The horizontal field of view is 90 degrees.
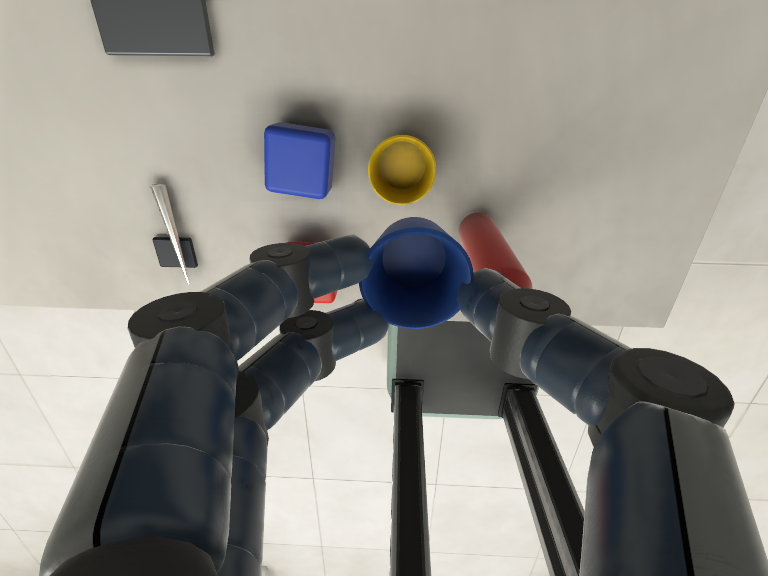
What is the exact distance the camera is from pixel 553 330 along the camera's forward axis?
9.2 centimetres

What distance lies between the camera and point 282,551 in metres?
2.20

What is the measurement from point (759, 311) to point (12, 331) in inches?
109.26

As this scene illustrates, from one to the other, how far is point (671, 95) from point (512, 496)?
200.5cm

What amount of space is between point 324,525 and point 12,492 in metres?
1.67

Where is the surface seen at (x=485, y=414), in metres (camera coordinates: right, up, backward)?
(0.334, -0.416, -1.257)

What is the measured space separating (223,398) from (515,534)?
8.028ft

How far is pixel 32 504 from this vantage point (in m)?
2.08

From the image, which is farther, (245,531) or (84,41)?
(84,41)

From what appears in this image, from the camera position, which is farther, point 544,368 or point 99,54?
point 99,54

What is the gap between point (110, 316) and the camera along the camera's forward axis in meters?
1.46

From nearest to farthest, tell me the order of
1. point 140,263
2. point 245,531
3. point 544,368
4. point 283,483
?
1. point 245,531
2. point 544,368
3. point 140,263
4. point 283,483

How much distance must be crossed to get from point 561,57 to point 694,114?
114 mm

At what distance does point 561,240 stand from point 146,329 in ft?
1.13

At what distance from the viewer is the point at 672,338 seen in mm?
1392

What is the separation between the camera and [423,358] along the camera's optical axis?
115.8 cm

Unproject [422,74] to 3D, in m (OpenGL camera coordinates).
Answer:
(0.029, 0.160, -0.286)

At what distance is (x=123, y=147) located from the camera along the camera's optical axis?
322mm

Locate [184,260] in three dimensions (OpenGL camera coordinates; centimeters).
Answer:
(-19.0, 2.6, -36.3)

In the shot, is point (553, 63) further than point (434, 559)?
No

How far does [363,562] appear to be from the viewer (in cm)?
221.7

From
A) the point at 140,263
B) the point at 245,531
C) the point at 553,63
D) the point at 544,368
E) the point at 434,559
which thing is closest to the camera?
the point at 245,531

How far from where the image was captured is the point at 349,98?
0.972ft
